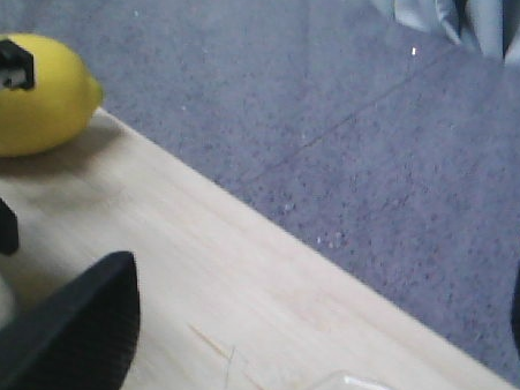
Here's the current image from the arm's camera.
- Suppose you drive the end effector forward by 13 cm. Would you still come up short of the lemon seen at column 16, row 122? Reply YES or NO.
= YES
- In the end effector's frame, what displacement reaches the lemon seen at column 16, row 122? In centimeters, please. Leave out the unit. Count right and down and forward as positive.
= (-16.3, 2.7, 18.2)
